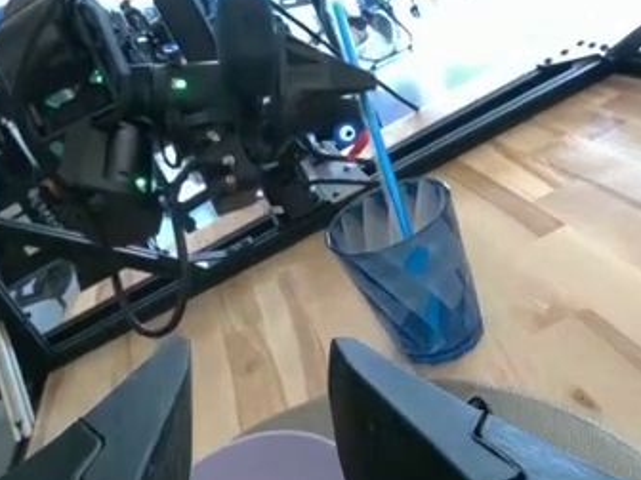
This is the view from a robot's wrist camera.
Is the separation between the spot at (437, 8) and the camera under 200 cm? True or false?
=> false
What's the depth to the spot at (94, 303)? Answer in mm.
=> 811 mm
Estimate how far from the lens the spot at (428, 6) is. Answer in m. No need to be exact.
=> 4.28 m
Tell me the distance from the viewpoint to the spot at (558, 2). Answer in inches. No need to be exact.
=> 131 in
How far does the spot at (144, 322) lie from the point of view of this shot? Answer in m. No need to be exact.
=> 0.71 m
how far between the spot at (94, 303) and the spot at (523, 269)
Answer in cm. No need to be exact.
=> 55 cm
